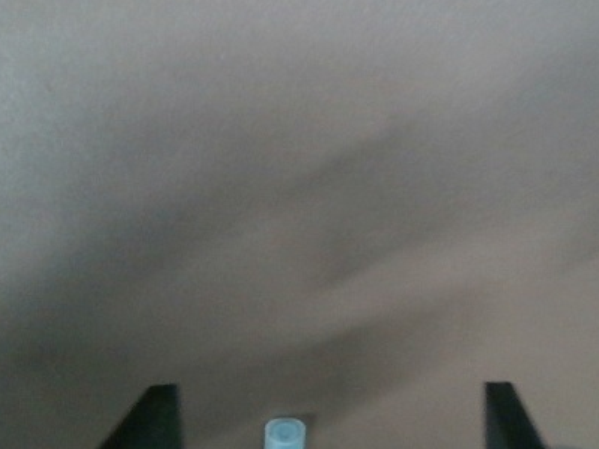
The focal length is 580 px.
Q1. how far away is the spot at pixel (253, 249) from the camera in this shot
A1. 21.0 cm.

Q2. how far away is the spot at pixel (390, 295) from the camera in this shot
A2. 21.6 cm.

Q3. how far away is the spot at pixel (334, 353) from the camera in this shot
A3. 22.6 cm.

